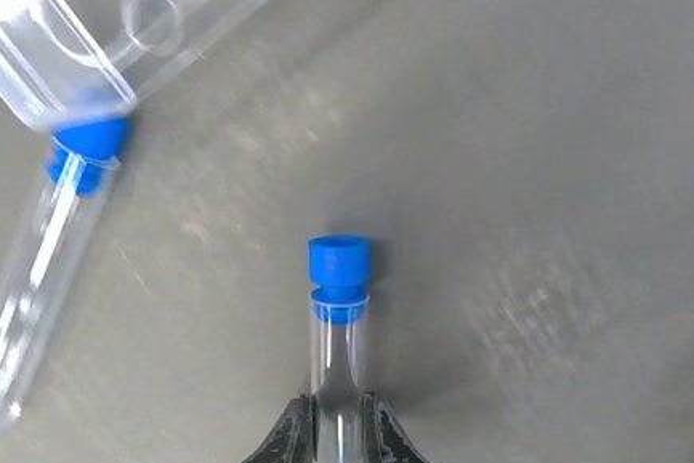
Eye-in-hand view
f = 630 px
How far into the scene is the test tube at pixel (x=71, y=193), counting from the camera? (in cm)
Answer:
The depth is 13.4 cm.
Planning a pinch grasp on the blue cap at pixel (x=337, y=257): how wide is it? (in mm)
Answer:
Approximately 12 mm.
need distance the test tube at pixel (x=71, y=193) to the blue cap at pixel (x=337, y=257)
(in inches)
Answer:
I get 2.3 in.
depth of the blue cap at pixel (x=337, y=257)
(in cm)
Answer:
Roughly 12.9 cm from the viewpoint.
